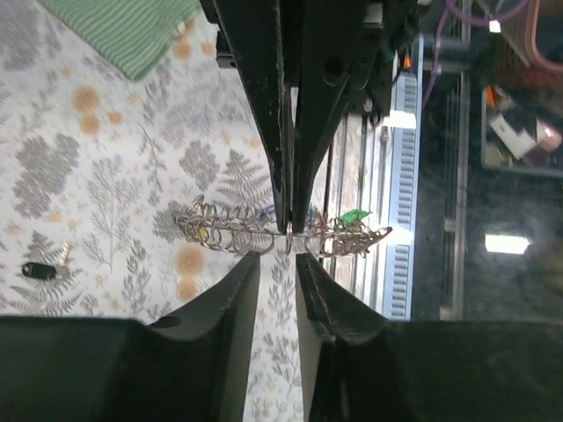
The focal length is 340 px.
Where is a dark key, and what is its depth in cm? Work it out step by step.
Position in the image: (33, 270)
Endpoints: (22, 268), (56, 274)
Span in pixels = sqrt((56 - 22)^2 + (274 - 268)^2) = 35 px
Real span ≈ 4.9 cm
Distance = focal length * real span / span in pixels = 340 * 4.9 / 35 = 47.6 cm
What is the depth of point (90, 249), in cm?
47.5
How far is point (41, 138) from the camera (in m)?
0.493
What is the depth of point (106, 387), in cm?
3.1
